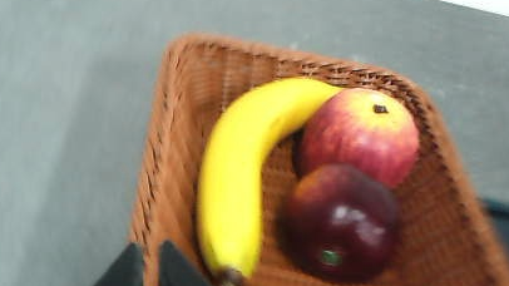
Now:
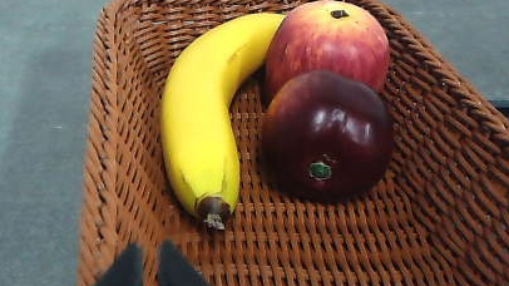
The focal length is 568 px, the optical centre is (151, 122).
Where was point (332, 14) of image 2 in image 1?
[374, 108]
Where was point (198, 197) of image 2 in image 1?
[220, 265]
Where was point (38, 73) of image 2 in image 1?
[96, 81]
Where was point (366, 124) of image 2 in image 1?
[376, 228]
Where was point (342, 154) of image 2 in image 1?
[351, 250]
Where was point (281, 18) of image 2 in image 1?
[328, 92]
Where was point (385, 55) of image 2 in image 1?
[412, 156]
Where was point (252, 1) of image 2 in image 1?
[305, 65]
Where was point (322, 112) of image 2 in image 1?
[341, 208]
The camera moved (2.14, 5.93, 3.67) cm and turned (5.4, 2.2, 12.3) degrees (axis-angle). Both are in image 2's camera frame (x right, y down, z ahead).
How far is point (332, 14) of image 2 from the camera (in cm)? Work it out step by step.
Same point in image 1: (374, 108)
Lens distortion: small
Without the rotation = (374, 108) rotated by (-5.4, -2.2, -12.3) degrees = (347, 117)
Disparity in y = 117 - 14 = 103 px
Pixels from centre = 117 - 122 = -5 px
Depth = (focal length × move down - pixels from centre × move ahead) / disparity = (568 × 5.93 - (-5) × 3.67) / 103 = (3368.24 - (-18.35)) / 103 = 3386.59 / 103 = 32.9 cm
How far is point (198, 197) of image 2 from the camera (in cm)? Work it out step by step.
Same point in image 1: (220, 265)
Lens distortion: small
Without the rotation = (220, 265) rotated by (-5.4, -2.2, -12.3) degrees = (235, 306)
Disparity in y = 306 - 197 = 109 px
Pixels from centre = 306 - 122 = 184 px
Depth = (focal length × move down - pixels from centre × move ahead) / disparity = (568 × 5.93 - 184 × 3.67) / 109 = (3368.24 - 675.28) / 109 = 2692.96 / 109 = 24.7 cm
